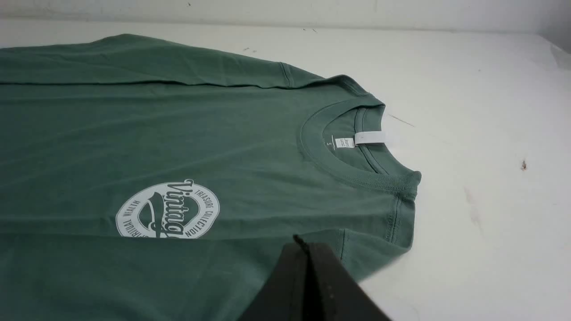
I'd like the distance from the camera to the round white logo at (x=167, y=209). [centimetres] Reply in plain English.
Seen from the camera, the round white logo at (x=167, y=209) lies at a depth of 33.2 cm.
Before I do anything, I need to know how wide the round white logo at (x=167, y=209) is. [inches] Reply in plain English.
To grasp the round white logo at (x=167, y=209), the gripper must open about 3.1 in.
